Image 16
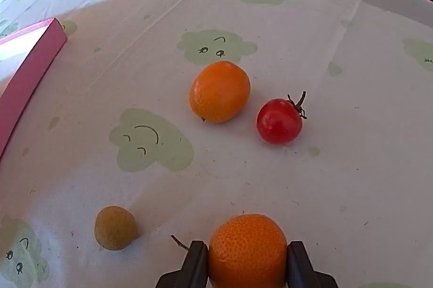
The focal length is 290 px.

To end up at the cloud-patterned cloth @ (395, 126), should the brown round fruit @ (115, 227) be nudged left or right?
Right.
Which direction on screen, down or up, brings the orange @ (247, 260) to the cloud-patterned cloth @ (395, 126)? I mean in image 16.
Up.
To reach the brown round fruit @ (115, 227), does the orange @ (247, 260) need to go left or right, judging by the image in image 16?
Left.
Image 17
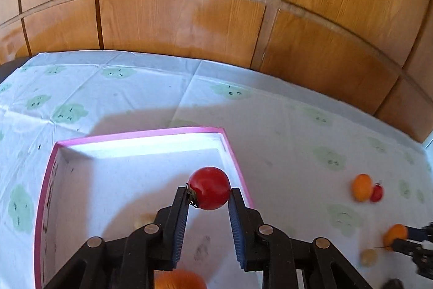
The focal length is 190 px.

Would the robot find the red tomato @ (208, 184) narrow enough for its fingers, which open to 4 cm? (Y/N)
Y.
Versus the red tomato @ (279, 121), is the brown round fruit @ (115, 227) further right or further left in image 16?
Left.
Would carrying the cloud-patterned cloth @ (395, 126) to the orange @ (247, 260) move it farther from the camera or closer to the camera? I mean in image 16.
Closer.
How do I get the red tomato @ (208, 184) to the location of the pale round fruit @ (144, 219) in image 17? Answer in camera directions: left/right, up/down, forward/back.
Left: 4.9 cm; down: 3.4 cm; forward: 2.1 cm.
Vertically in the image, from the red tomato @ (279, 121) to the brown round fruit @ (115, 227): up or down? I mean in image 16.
Down.
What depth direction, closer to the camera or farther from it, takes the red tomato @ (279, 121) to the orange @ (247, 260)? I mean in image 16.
Closer.
